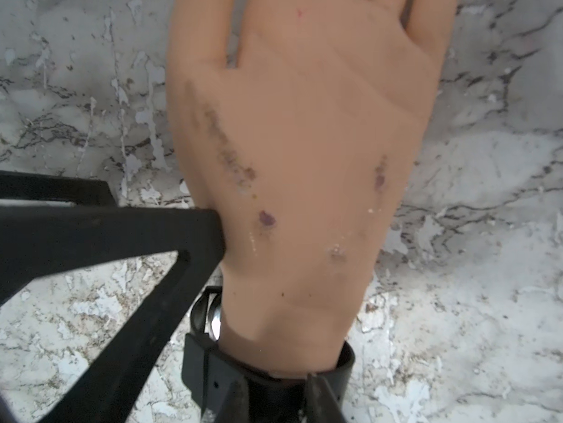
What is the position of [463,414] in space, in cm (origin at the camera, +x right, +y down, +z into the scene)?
(8.2, 8.5, 13.9)

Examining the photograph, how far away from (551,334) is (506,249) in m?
0.039

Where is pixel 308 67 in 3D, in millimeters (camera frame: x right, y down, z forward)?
(8, -40, 96)

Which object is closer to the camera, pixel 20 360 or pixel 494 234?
pixel 494 234

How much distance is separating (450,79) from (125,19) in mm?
136

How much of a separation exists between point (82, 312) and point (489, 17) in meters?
0.221

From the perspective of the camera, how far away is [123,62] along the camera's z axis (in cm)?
13.8

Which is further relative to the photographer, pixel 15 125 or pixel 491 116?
pixel 15 125

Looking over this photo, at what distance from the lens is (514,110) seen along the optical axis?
11.8 centimetres

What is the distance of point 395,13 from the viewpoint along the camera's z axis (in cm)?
10.6

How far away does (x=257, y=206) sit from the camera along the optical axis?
9.6 centimetres

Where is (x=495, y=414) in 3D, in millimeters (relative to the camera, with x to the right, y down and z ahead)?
(94, 84, 137)

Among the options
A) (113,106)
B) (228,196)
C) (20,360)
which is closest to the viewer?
(228,196)

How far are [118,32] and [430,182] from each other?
14.6 centimetres

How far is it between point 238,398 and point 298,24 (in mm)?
102

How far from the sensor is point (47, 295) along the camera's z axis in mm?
165

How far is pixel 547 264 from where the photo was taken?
0.125 m

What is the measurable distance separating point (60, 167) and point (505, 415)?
0.768ft

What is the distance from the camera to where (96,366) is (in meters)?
0.072

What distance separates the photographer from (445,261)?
0.428 feet

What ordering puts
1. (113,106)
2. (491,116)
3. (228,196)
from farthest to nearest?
(113,106)
(491,116)
(228,196)

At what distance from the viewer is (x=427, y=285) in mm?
133

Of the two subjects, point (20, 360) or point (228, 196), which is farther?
point (20, 360)
